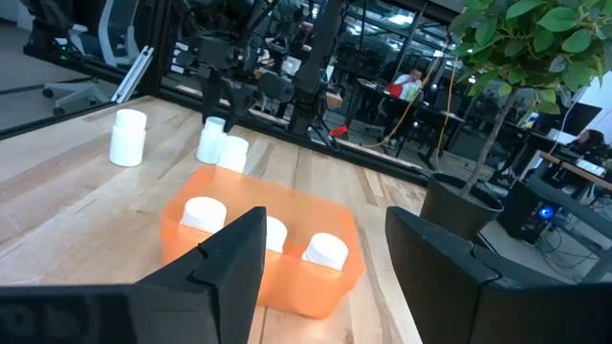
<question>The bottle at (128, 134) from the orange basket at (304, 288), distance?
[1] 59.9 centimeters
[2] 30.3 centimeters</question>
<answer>2</answer>
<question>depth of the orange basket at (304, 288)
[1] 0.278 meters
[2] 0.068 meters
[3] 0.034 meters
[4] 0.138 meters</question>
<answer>1</answer>
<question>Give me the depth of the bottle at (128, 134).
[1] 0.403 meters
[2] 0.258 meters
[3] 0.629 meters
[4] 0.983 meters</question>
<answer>1</answer>
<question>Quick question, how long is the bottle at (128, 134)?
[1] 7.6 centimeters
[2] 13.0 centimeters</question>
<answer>1</answer>
